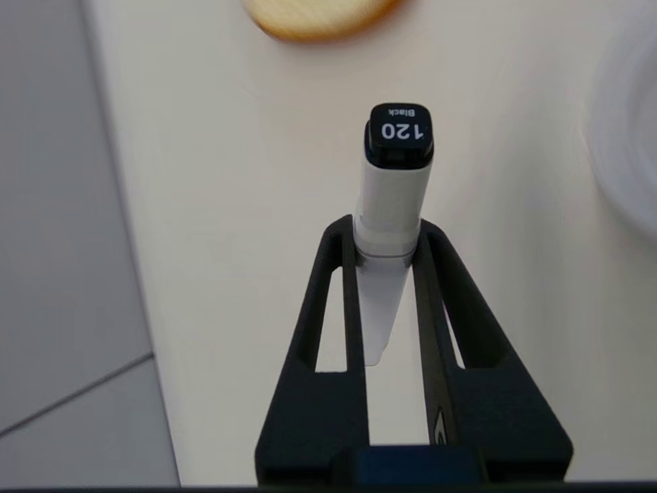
> What's the 3D distance the point at (531, 148) to the point at (579, 35)?
a) 5.4 centimeters
b) 8.4 centimeters
a
> need distance the point at (405, 22) to the black marker at (393, 192)
a) 17.9 centimeters
b) 8.7 centimeters
a
> The black marker at (393, 192) and the point at (531, 148): which is further from the camera?
a) the point at (531, 148)
b) the black marker at (393, 192)
a
> Work out which of the point at (345, 126) and the point at (185, 426) is closer to the camera.
a) the point at (185, 426)
b) the point at (345, 126)
b
> Give an estimate of the distance between the point at (443, 42) and the point at (345, 126).
a) 13.2 centimeters
b) 7.3 centimeters
b
> Which of the point at (210, 235) and the point at (443, 42) is the camera farther from?
a) the point at (443, 42)
b) the point at (210, 235)
b
